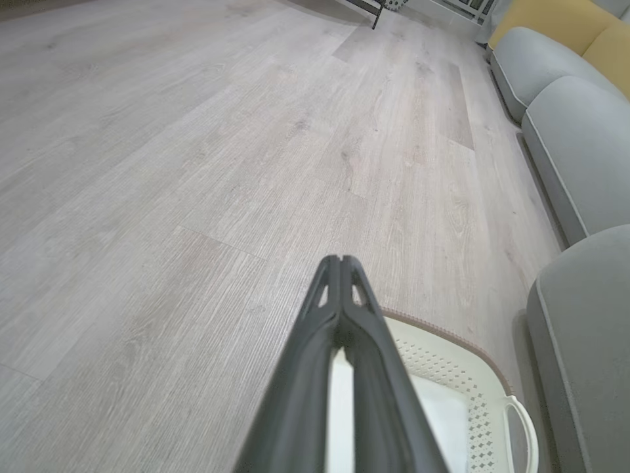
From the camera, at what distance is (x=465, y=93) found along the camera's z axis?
173.2 cm

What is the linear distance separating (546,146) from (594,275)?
94.4 cm

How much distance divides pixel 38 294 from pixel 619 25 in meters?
3.261

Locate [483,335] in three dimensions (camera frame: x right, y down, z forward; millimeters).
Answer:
(367, 217, 672)

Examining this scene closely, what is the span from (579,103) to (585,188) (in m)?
0.484

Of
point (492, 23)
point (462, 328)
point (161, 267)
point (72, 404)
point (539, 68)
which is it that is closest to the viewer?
point (72, 404)

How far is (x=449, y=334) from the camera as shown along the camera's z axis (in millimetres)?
458

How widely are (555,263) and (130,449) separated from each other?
791 millimetres

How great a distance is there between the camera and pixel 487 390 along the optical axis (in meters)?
0.448

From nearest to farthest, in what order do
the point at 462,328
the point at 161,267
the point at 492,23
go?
the point at 161,267
the point at 462,328
the point at 492,23

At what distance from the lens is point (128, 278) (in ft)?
1.826

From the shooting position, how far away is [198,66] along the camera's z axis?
1.060 meters

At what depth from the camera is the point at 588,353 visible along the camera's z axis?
476 millimetres

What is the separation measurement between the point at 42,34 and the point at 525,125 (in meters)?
1.908

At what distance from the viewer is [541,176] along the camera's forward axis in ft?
4.029

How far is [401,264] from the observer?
2.432 ft

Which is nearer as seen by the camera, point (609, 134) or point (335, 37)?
point (609, 134)

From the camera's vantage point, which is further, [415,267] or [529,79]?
[529,79]

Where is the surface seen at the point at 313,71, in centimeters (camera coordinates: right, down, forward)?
(-0.9, -67.5, 129.1)

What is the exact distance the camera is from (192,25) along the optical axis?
1.249 m

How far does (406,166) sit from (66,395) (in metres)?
0.963

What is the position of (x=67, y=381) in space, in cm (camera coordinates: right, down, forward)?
(-32.6, 19.1, 44.6)

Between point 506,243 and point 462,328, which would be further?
point 506,243
